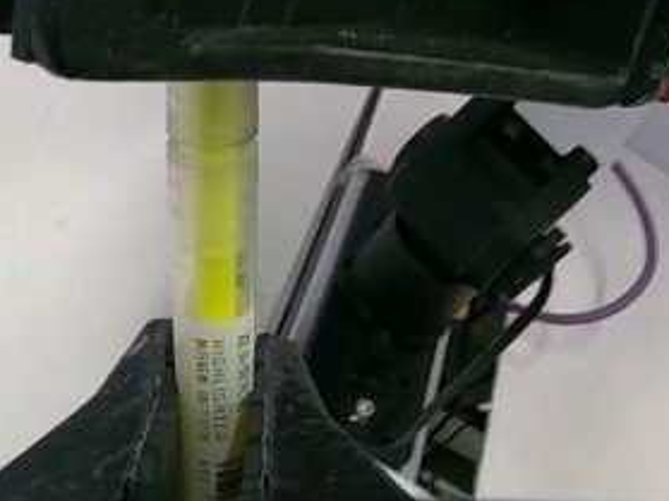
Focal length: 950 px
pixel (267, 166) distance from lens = 573 millimetres
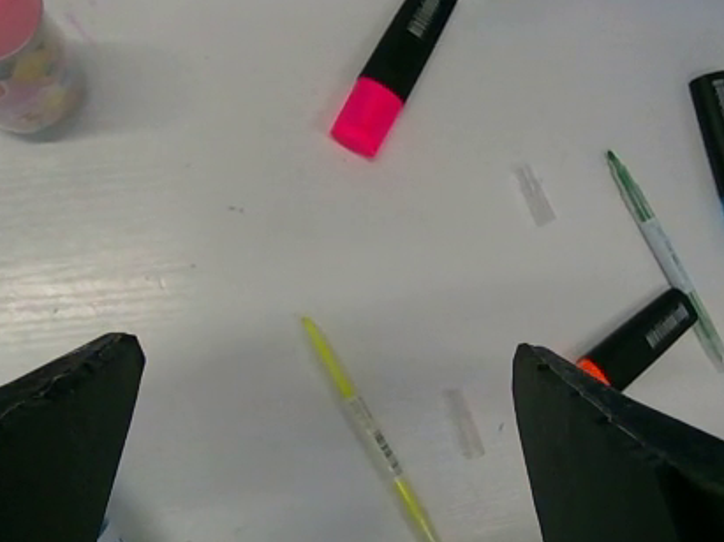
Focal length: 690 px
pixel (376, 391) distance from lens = 347 millimetres
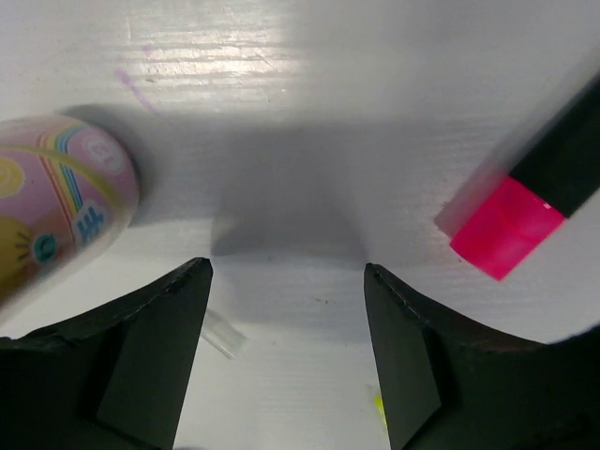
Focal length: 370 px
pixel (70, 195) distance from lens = 102 millimetres
